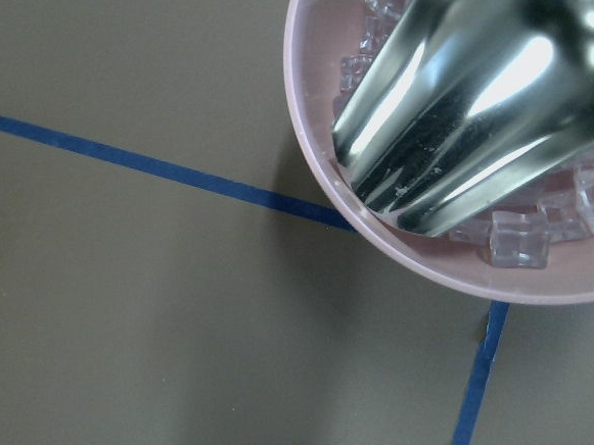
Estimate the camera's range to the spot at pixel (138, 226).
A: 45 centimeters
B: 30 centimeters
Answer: B
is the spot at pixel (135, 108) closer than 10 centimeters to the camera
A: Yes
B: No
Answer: B
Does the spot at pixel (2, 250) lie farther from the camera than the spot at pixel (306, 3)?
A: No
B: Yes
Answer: B
